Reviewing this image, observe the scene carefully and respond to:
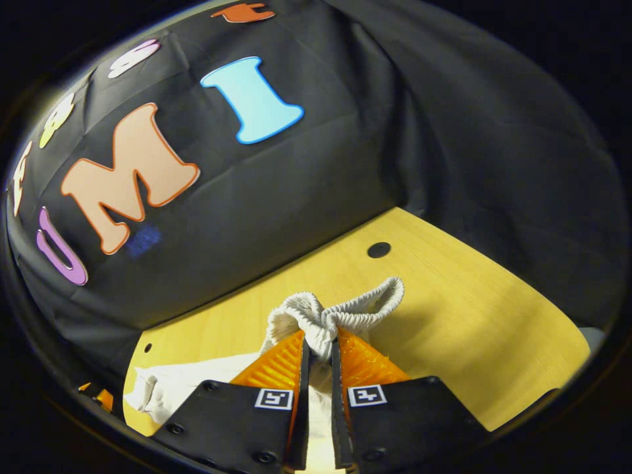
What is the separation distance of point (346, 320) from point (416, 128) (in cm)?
60.9

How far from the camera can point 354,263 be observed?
18.61 inches

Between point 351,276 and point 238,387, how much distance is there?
395 mm

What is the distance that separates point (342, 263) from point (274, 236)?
0.188 m

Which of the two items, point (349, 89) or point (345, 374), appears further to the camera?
point (349, 89)

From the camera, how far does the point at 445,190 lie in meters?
0.561

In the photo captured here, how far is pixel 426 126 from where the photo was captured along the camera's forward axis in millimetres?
476

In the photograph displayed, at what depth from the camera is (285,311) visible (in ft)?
0.502

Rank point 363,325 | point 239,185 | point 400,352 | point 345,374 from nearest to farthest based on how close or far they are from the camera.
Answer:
1. point 345,374
2. point 363,325
3. point 400,352
4. point 239,185

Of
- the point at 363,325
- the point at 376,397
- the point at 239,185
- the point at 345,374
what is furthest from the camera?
the point at 239,185

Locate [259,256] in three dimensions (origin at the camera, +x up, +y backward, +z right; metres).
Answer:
(-0.059, -0.550, -0.154)

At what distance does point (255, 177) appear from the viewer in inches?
17.76

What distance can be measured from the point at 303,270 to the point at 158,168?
1.521ft

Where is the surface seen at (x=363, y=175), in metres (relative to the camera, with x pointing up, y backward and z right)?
(0.185, -0.526, 0.126)

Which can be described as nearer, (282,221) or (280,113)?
(280,113)

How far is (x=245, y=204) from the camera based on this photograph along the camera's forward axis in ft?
1.548

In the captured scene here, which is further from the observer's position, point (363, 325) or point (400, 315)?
point (400, 315)

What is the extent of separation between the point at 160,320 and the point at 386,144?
0.991 meters

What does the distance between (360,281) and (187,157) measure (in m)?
0.487

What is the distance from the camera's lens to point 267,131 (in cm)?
40.5

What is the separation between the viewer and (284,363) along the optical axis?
0.089 m

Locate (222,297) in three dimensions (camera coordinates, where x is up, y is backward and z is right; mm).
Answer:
(-207, -572, -284)

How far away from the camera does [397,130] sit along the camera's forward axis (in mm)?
484
